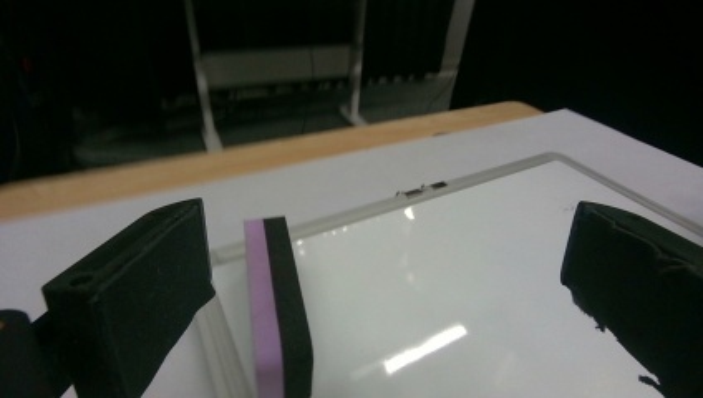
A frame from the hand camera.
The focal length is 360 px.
**From where the camera is, is the point at (302, 194) the more distant one compared to the eraser at (277, 315)? (Y/N)**
Y

**which is deeper the point at (388, 88) or the point at (426, 344)
Answer in a sentence.**
Of the point at (388, 88) and the point at (426, 344), the more remote from the camera is the point at (388, 88).

**From the camera's point of view, which is nearer: the point at (503, 87) or the point at (629, 267)? Answer in a sentence.**
Between the point at (503, 87) and the point at (629, 267), the lens is nearest to the point at (629, 267).

**what depth is the point at (264, 294) at
Use centimeters. Answer in a sentence.**
The estimated depth of the point at (264, 294) from the camera is 19.2cm.

**please estimate depth for the point at (292, 95)
Use centimeters. Answer in a sentence.**
The z-distance from the camera to the point at (292, 95) is 218.9cm.

**Can you measure the eraser at (277, 315) to the point at (426, 344) in centimeters? Tell me briefly.**
Straight-line distance, the eraser at (277, 315) to the point at (426, 344): 10.5cm.

